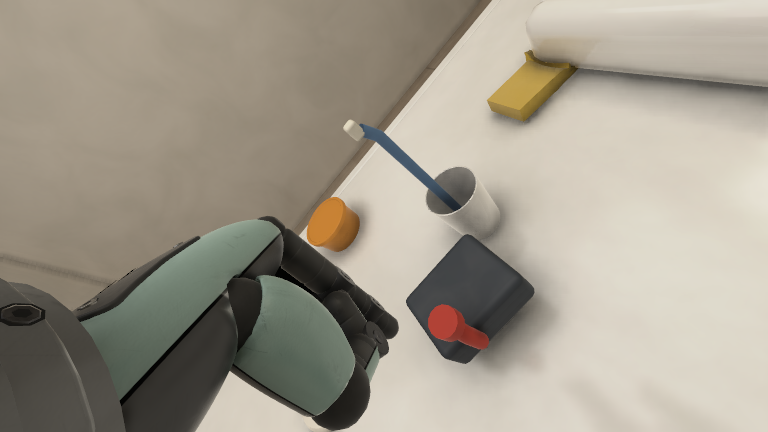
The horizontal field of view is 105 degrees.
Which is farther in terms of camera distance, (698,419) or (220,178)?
(220,178)

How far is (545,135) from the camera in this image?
0.407 metres

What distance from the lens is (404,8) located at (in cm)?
199.3

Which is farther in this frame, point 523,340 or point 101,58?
point 101,58

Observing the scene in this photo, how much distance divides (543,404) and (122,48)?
7.167ft

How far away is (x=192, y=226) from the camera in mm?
2077

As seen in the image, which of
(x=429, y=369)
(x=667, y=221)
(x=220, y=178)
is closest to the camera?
(x=667, y=221)

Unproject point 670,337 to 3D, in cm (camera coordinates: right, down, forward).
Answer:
(23.7, 10.0, 24.4)

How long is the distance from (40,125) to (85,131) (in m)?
0.168

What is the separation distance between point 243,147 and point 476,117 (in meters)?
1.853

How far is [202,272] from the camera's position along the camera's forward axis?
0.221 feet

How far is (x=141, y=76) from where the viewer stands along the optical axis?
1.586 m

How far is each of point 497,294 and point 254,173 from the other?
211.3cm

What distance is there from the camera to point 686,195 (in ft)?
0.916

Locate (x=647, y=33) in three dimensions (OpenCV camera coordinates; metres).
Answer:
(0.276, -0.191, 0.309)

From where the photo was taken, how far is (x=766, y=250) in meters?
0.232

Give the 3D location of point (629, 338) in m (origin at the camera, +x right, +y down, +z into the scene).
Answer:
(0.216, 0.108, 0.259)

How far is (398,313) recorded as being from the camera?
0.429m

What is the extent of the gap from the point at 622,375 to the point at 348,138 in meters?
2.194

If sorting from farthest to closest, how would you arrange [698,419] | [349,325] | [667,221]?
[667,221] → [698,419] → [349,325]

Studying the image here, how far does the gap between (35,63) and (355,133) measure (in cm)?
209.2

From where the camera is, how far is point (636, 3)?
1.023ft

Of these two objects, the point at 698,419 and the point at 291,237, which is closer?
the point at 291,237
